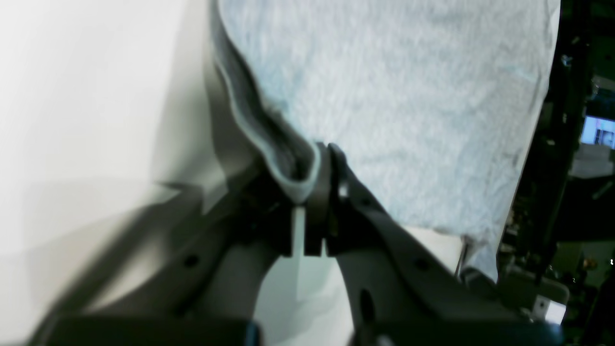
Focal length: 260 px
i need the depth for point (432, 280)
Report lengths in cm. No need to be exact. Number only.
6

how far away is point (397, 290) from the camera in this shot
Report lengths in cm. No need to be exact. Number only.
6

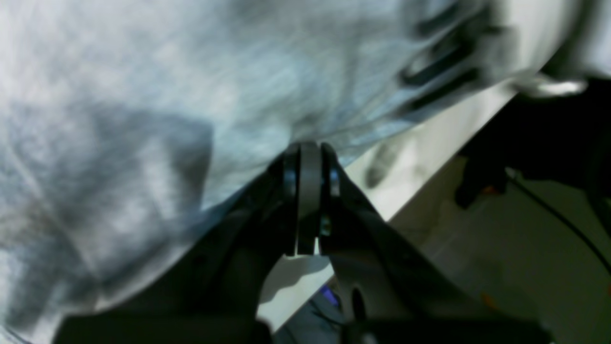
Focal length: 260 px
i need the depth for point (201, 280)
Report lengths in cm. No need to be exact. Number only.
6

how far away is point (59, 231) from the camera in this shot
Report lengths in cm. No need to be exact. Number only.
9

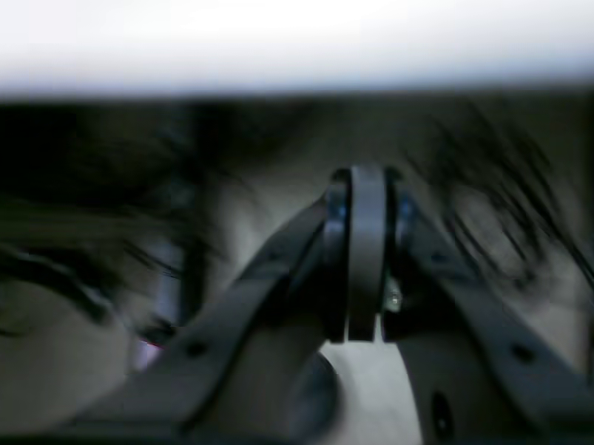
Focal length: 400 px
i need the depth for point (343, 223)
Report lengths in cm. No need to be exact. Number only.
9

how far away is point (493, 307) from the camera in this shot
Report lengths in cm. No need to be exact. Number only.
7

